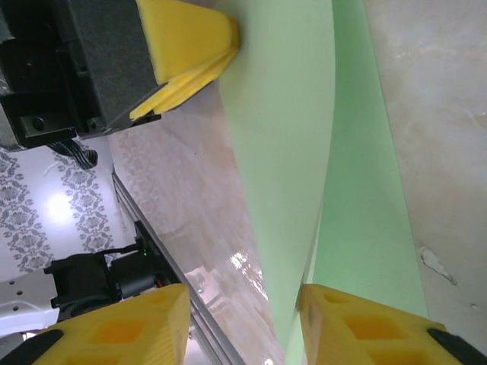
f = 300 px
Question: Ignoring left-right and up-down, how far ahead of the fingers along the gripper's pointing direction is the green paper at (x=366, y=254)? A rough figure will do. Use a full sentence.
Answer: The axial distance from the jaws to the green paper at (x=366, y=254) is 2 centimetres.

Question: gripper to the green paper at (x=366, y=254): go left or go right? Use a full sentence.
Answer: To center on the green paper at (x=366, y=254), the arm must translate right.

